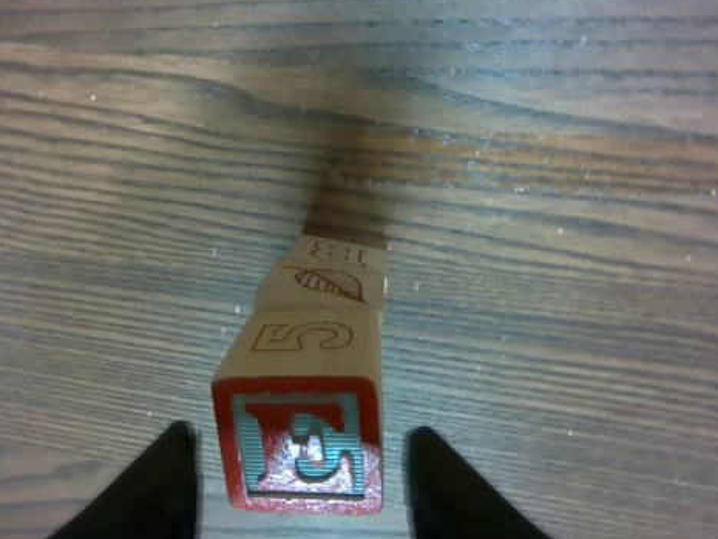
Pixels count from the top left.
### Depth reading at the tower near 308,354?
Estimated at 9.5 cm.

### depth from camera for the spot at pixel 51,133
About 16.3 cm.

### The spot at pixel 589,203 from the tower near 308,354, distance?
About 11.3 cm apart.

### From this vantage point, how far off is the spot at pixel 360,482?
Roughly 8.9 cm from the viewpoint.

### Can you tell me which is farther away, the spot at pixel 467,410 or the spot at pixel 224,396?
My answer is the spot at pixel 467,410.

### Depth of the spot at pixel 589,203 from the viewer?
It's 16.4 cm away.

